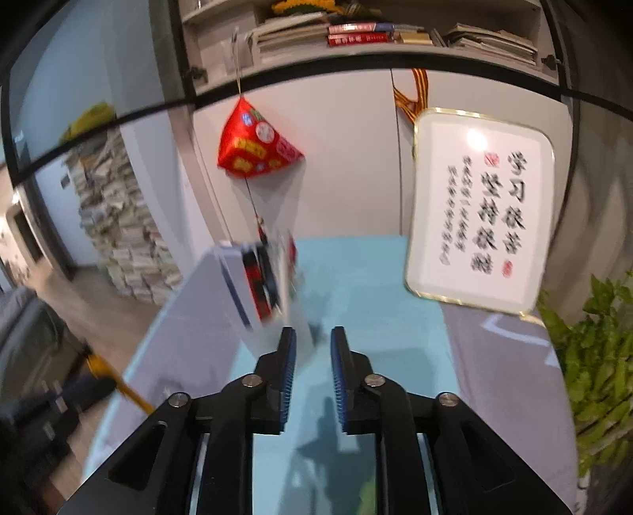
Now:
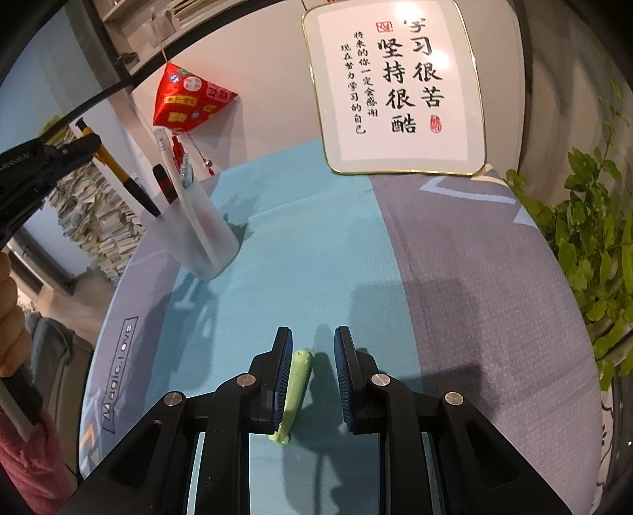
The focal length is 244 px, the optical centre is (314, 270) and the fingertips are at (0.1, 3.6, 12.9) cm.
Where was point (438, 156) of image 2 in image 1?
[501, 297]
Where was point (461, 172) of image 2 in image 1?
[514, 312]
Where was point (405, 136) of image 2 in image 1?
[481, 275]
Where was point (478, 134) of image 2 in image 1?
[535, 282]
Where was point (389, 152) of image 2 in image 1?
[463, 286]
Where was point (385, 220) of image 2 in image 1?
[453, 355]
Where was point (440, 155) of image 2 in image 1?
[503, 296]
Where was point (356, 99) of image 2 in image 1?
[448, 228]
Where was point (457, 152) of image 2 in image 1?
[515, 295]
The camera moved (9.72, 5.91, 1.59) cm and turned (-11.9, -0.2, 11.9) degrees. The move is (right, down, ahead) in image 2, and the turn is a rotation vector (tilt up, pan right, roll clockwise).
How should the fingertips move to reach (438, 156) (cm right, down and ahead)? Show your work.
Match in image 1: (501, 297)
Lens distortion: too large to triangulate
Estimated depth ≈ 22.2 cm
Right of the camera ≈ 13.6 cm
Down from the camera ≈ -12.5 cm
Offset = (right, down, depth) − fingertips = (13.6, -12.5, 22.2) − (0.1, 3.6, 12.9) = (13.5, -16.1, 9.3) cm
Is that point where the fingertips would close? no
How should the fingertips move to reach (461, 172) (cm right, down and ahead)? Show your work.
Match in image 1: (514, 312)
Lens distortion: too large to triangulate
Estimated depth ≈ 21.8 cm
Right of the camera ≈ 16.2 cm
Down from the camera ≈ -10.8 cm
Offset = (right, down, depth) − fingertips = (16.2, -10.8, 21.8) − (0.1, 3.6, 12.9) = (16.1, -14.4, 8.9) cm
Is that point where the fingertips would close? no
